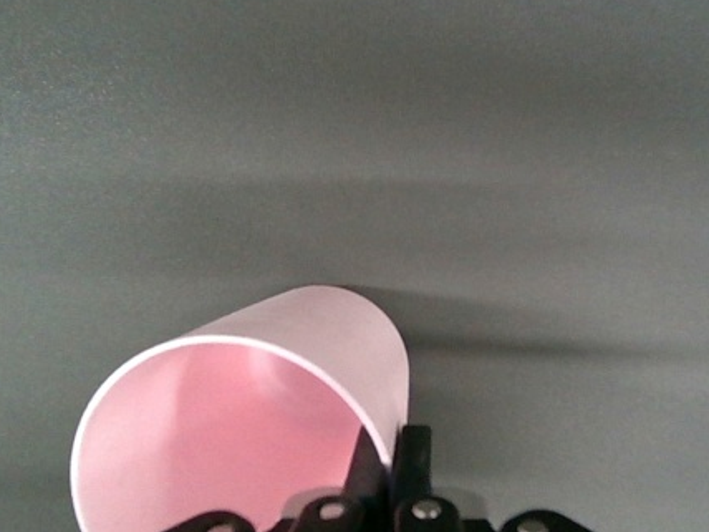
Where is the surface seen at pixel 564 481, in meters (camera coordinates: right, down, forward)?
(0.076, 0.078, 0.227)

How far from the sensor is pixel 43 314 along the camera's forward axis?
24.1 centimetres

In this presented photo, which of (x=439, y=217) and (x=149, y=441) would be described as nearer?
(x=149, y=441)

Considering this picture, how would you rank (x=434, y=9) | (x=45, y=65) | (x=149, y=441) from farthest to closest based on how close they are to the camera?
1. (x=45, y=65)
2. (x=434, y=9)
3. (x=149, y=441)

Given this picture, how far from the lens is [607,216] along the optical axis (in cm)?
20.7

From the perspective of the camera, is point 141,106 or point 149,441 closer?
point 149,441

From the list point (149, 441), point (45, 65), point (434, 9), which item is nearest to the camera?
point (149, 441)

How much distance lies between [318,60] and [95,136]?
3.19 inches

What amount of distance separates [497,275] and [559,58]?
0.07 m

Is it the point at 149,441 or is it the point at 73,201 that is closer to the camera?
the point at 149,441

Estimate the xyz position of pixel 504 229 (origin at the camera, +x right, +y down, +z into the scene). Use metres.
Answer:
(0.051, -0.012, 0.212)

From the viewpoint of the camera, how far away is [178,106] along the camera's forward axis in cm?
22.0

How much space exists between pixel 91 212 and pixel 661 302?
0.652 feet

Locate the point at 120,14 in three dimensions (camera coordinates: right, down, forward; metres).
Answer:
(-0.077, -0.083, 0.217)

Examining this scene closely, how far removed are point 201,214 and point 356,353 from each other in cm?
9.8

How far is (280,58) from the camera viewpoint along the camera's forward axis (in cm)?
21.2

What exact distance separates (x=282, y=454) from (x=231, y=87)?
0.394 feet

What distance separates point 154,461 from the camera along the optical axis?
16.6 centimetres

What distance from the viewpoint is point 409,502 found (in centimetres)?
12.3

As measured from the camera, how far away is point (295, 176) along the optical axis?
21.9 centimetres

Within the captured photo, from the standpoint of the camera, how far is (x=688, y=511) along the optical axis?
0.22 metres

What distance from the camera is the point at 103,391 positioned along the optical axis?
0.462 feet

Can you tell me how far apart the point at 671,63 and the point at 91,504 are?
0.20 m
